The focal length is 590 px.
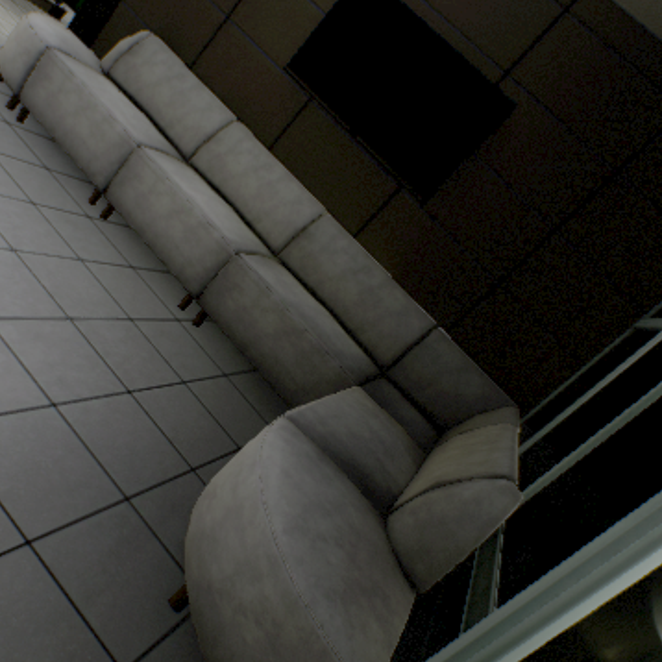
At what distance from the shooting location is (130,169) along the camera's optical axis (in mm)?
4115

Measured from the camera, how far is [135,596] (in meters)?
1.94

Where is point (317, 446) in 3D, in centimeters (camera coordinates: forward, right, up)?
(241, -6, -48)

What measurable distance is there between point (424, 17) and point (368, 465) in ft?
11.0

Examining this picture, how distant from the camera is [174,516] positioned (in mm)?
2393

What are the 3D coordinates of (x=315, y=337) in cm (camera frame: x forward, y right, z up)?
(375, -11, -5)

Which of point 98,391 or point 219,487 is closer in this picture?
point 219,487

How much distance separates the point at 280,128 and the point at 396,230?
1.25m

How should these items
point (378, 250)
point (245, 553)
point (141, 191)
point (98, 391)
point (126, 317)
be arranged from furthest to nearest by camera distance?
point (378, 250)
point (141, 191)
point (126, 317)
point (98, 391)
point (245, 553)

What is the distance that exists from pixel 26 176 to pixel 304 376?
2.24m

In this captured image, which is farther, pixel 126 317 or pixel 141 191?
pixel 141 191

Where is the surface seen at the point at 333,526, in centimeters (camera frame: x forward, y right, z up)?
(193, 0, -65)

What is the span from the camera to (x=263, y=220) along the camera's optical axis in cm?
449

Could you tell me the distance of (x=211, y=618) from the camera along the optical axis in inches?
69.3

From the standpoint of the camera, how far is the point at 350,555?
1.87 metres

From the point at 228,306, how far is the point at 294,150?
60.0 inches

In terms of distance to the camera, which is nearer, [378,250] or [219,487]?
[219,487]

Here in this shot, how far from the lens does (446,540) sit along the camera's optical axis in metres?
2.08

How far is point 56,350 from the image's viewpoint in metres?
2.66

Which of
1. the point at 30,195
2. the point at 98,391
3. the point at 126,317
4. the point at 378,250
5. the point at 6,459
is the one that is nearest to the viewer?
the point at 6,459

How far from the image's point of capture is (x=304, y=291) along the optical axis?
165 inches

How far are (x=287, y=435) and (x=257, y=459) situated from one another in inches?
9.3

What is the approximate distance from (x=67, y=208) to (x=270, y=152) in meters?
1.63
